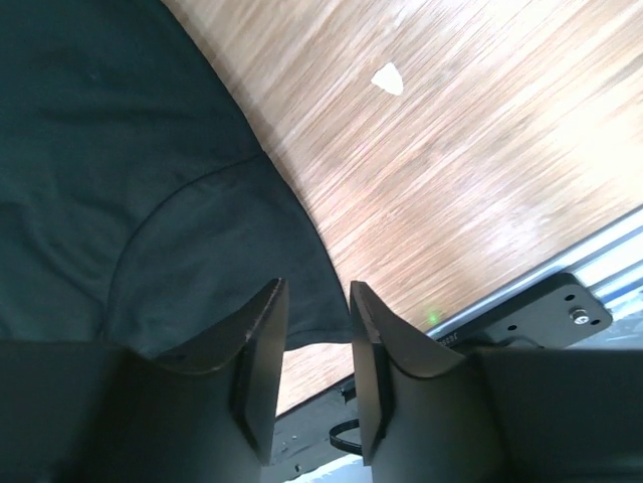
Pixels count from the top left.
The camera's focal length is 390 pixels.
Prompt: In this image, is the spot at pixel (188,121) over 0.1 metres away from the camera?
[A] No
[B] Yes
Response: B

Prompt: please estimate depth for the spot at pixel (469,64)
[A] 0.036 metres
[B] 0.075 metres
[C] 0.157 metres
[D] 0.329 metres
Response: C

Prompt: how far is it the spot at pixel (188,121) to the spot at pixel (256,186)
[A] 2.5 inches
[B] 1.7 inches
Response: B

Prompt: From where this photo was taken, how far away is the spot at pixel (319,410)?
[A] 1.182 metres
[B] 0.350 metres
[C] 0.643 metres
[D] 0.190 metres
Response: B

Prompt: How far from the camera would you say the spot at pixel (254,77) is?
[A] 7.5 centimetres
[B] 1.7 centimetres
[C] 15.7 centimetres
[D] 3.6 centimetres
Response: C

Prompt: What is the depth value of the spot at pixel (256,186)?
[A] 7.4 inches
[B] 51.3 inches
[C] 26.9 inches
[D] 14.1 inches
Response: A

